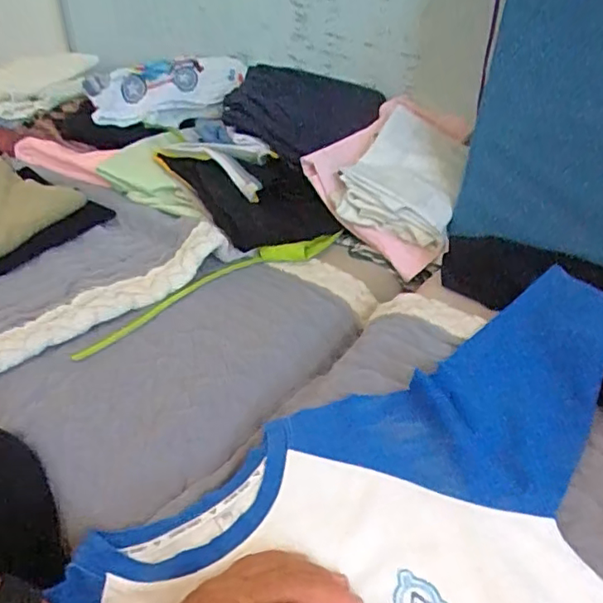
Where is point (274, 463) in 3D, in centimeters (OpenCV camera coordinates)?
(-2.0, 12.1, 42.1)

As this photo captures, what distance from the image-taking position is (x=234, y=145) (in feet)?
2.466

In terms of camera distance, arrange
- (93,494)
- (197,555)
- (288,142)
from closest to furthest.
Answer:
(197,555) → (93,494) → (288,142)

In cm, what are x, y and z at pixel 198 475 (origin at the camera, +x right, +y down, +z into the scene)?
(-7.9, 13.3, 43.2)

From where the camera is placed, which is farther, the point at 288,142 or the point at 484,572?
the point at 288,142

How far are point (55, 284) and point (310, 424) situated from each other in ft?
1.135

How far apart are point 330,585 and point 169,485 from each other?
15.3cm

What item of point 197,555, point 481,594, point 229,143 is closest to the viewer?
point 481,594

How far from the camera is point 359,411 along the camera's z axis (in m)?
0.452

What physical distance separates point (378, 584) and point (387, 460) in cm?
9.7

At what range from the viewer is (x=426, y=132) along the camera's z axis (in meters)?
0.684

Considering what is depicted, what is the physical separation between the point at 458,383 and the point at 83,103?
2.600 feet

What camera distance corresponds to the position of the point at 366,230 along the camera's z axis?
678 mm

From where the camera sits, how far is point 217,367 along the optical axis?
1.701 feet

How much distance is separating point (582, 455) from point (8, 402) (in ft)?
1.526

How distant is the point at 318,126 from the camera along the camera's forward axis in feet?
2.687

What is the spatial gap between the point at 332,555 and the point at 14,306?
0.411 metres

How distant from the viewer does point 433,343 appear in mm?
515

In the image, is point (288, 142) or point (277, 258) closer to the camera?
point (277, 258)

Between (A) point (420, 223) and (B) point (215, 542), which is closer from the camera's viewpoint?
(B) point (215, 542)

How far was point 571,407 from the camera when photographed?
0.445 meters

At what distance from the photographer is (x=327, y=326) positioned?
1.891 ft

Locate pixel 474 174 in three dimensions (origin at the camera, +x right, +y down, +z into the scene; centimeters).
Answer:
(20.5, -15.1, 66.8)
